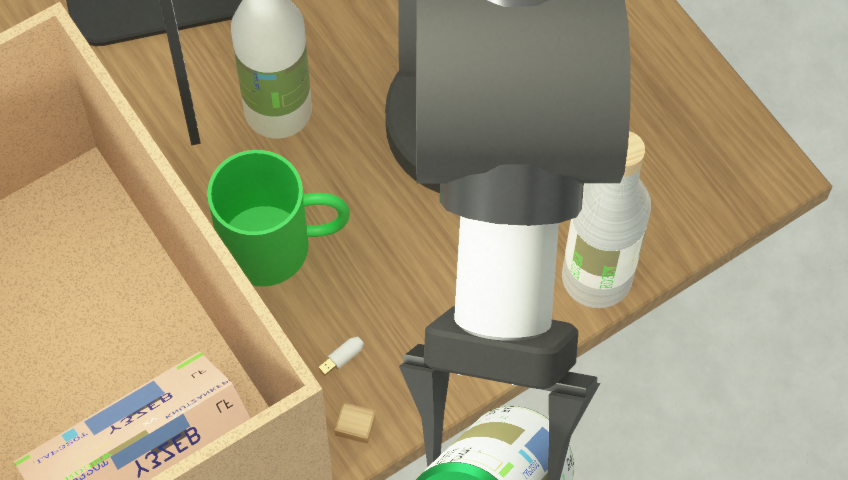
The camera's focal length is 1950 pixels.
Along the viewing direction, how far away is the mug at pixel (x=262, y=205)? Answer in feet. Round it. Answer in JSON.
=> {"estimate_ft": 5}
Depth of the bottle at pixel (x=608, y=236) from the viewer? Answer in feet. Round it. Answer in JSON.
=> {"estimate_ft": 5}
Please tell me the depth of the plug at pixel (x=342, y=355) as seen from the camera. Answer in feet. Round it. Answer in JSON.
=> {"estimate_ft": 5}
Tell me how far into the scene the spot at (x=166, y=305) sits, measured from the camera. Answer in feet. Round it. Answer in JSON.
=> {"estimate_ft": 5}
Camera-to-block at pixel (x=355, y=423) range? Answer in feet. Round it. Answer in JSON.
=> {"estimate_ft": 5}
In this picture, how far from the camera is the spot at (x=231, y=71)? Answer in feet. Round it. Answer in JSON.
=> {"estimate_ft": 6}
i need the depth for the spot at (x=150, y=4)
Answer in feet. Round it. Answer in JSON.
=> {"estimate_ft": 6}
